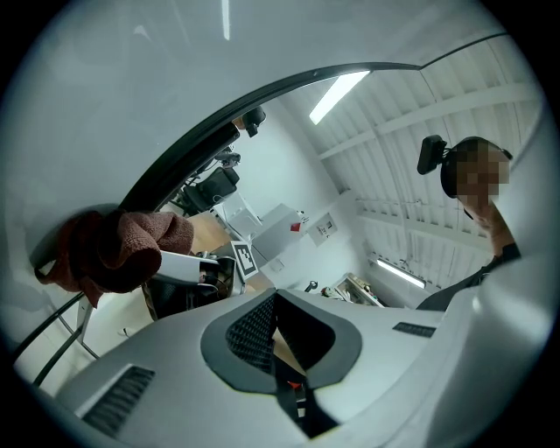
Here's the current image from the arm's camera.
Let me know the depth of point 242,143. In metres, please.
2.09 m
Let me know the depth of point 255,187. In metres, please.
2.30 m
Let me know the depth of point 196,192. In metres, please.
1.84 m
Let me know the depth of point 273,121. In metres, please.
2.11 m
